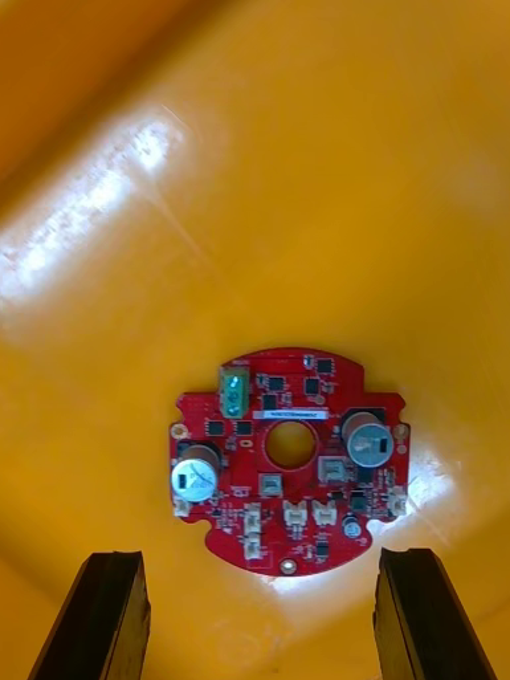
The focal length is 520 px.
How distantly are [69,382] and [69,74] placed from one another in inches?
4.20

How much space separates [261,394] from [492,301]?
0.299ft

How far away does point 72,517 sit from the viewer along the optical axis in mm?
218

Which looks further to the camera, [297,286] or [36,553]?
[36,553]

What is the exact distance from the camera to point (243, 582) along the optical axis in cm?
22.8

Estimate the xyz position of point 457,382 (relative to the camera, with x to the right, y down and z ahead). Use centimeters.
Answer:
(7.8, 1.6, 19.8)

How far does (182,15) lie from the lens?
0.16 metres

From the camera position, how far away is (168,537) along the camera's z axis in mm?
221

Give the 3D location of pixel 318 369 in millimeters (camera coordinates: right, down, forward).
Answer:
(23, 11, 191)

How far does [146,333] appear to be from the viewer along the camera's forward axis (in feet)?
0.63

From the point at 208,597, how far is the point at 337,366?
0.395ft

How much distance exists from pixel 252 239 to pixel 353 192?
38mm

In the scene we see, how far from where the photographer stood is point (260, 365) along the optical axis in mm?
192

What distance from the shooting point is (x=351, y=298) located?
0.19 metres

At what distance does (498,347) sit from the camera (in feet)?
0.64

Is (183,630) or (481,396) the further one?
(183,630)

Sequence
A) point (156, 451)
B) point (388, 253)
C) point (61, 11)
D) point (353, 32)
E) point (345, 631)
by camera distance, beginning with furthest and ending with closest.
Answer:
point (345, 631)
point (156, 451)
point (388, 253)
point (353, 32)
point (61, 11)

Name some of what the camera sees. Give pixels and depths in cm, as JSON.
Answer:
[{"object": "board", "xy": [290, 460], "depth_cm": 20.2}]
